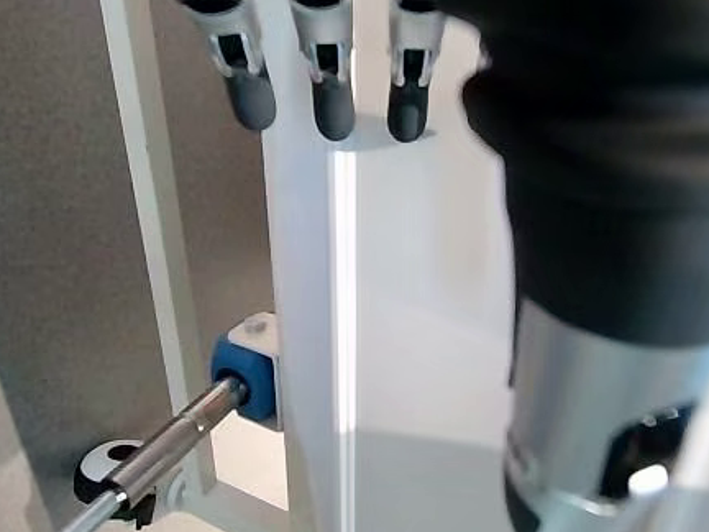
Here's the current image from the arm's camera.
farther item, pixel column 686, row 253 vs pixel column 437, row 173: Pixel column 437, row 173.
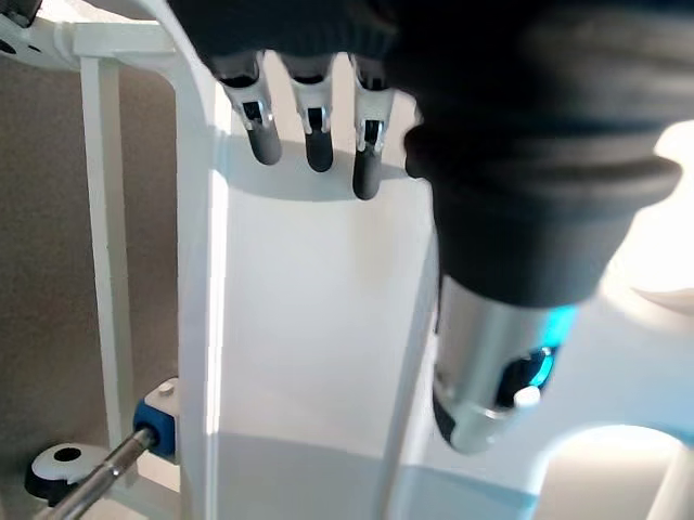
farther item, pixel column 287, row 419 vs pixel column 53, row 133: Pixel column 53, row 133.
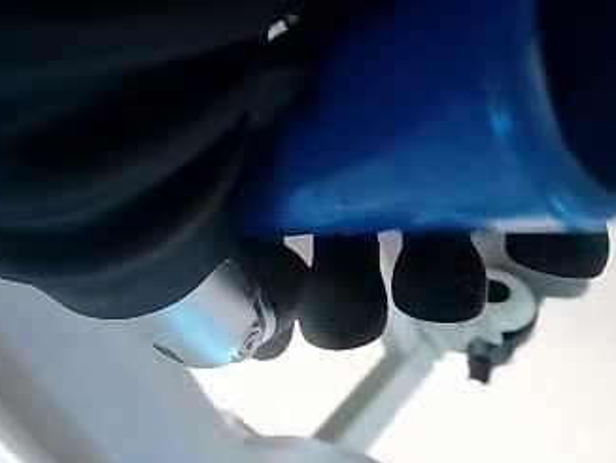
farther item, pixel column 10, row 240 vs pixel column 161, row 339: Pixel column 161, row 339.
